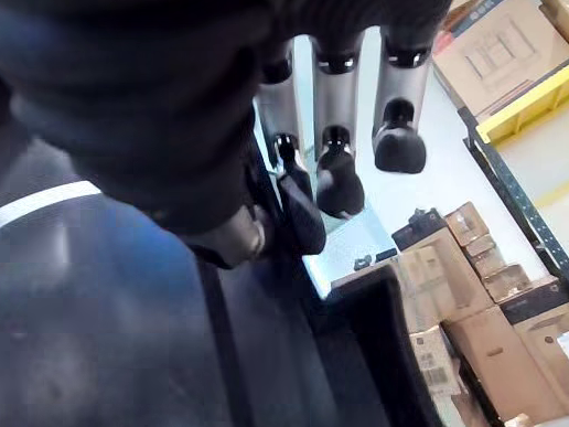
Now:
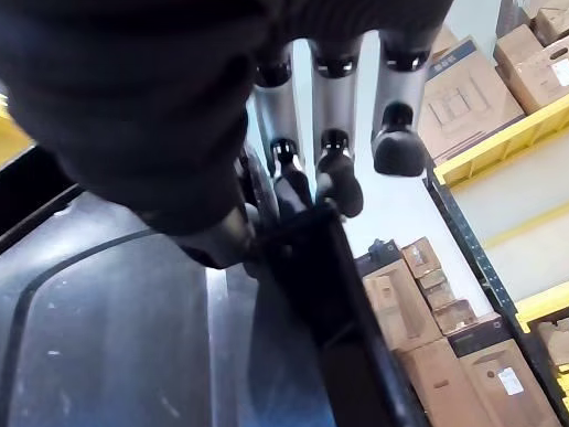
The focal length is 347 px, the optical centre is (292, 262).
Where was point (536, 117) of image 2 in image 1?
out of view
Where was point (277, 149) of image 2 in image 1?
moved
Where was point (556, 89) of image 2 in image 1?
out of view
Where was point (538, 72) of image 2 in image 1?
out of view
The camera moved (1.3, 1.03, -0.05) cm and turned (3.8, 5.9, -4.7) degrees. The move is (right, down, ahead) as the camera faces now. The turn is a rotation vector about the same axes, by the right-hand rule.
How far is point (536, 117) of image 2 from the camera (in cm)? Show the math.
Match in image 1: out of view, so can't triangulate
Depth by eye ≈ 103.1 cm
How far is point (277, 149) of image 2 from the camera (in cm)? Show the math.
Match in image 1: it moved, so can't triangulate
Depth by eye ≈ 16.4 cm
